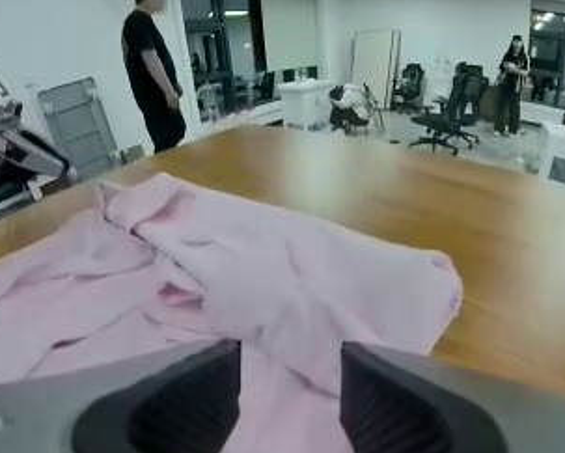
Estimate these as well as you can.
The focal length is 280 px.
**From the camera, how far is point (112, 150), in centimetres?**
296.1 centimetres or so.

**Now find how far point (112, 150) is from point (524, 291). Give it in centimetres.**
The distance is about 366.8 centimetres.

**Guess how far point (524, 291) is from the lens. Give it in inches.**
Around 9.0 inches.

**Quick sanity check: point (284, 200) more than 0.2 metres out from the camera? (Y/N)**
Y

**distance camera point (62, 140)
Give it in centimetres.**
About 252.2 centimetres.

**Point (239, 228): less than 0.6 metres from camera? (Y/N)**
Y

